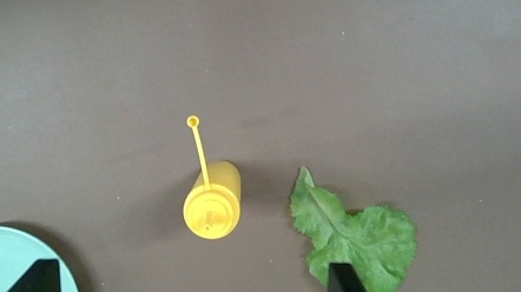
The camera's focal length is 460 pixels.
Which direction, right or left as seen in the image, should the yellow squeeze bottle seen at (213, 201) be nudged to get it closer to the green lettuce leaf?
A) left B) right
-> B) right
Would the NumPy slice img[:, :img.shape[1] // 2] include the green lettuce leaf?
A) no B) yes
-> A) no
